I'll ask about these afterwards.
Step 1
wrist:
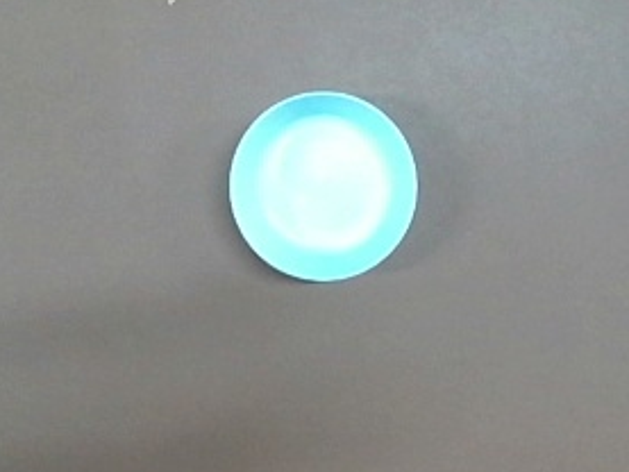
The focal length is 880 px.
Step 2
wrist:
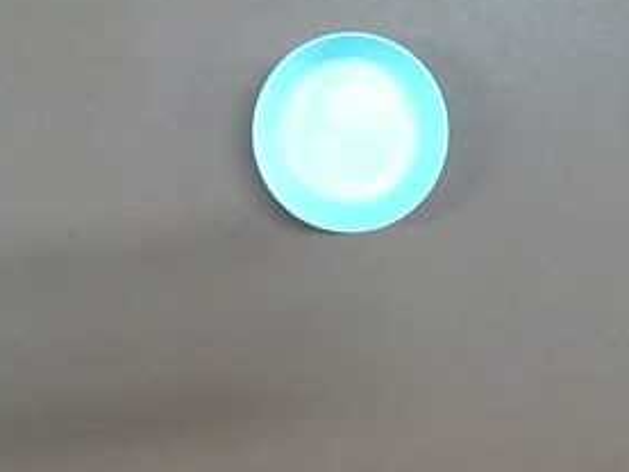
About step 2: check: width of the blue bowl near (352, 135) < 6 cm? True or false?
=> false
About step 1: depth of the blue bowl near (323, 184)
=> roughly 60.2 cm
